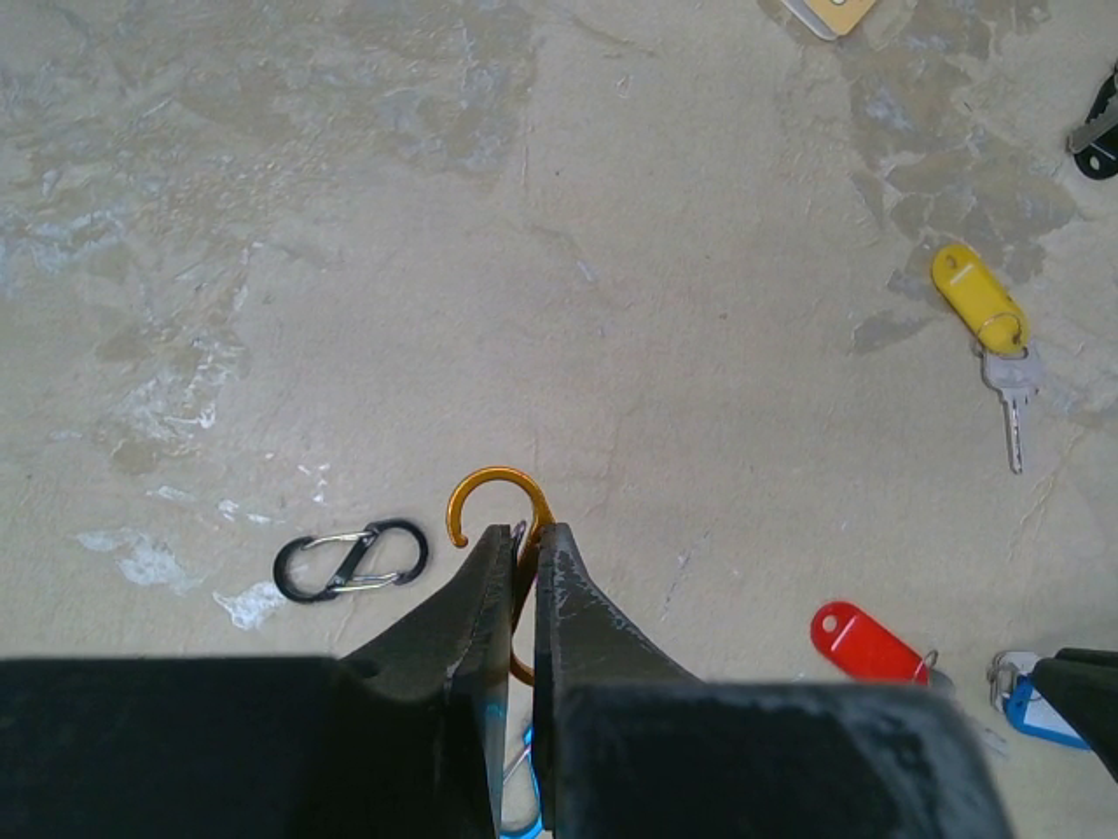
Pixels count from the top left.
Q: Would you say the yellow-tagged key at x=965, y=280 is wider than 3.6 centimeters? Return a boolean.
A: false
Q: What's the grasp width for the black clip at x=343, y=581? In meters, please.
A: 0.020 meters
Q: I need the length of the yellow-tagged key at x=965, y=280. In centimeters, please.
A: 5.0 centimeters
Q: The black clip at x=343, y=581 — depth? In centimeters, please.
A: 22.8 centimeters
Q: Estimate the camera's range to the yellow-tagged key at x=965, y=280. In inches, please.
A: 10.3 inches
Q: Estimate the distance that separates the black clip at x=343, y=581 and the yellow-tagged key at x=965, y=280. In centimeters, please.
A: 25.7 centimeters
